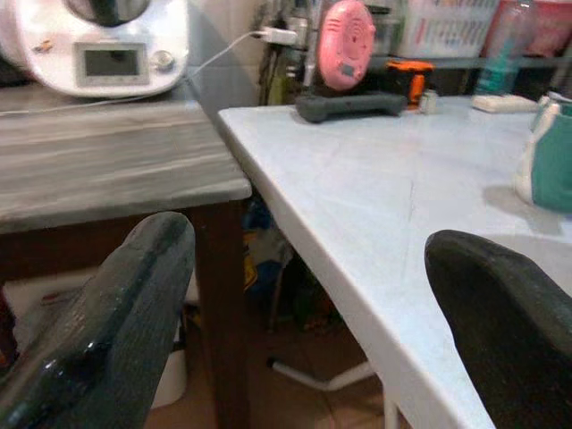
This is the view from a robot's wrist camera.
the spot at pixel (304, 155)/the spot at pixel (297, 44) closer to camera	The spot at pixel (304, 155)
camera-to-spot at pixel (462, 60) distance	81.4cm
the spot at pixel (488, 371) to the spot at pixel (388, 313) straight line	17.2cm
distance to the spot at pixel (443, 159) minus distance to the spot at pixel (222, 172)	6.7cm
